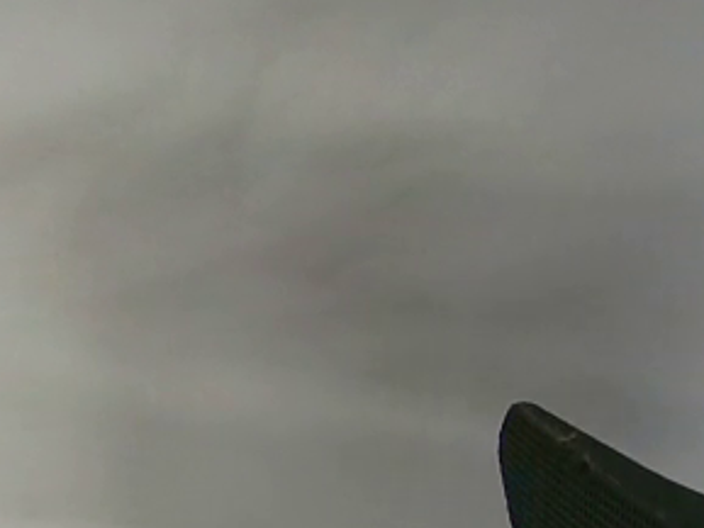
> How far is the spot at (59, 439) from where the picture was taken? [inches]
About 7.9 inches.
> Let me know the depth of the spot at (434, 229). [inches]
6.6 inches or so.
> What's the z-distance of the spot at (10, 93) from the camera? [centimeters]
About 17.2 centimeters.
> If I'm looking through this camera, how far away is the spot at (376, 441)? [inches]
I'd estimate 7.3 inches.
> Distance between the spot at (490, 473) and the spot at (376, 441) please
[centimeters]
About 2.2 centimeters, straight-line.
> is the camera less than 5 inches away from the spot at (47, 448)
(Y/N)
N.
